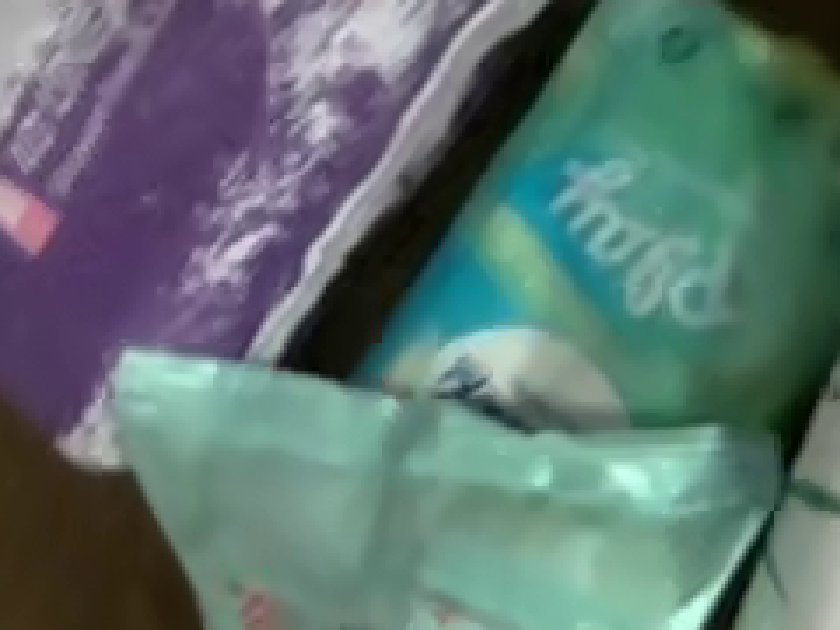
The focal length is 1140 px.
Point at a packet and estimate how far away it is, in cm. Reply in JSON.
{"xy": [642, 281], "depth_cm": 14.4}
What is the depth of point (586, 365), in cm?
14.5
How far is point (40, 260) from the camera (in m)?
0.14
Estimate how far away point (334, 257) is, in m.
0.15
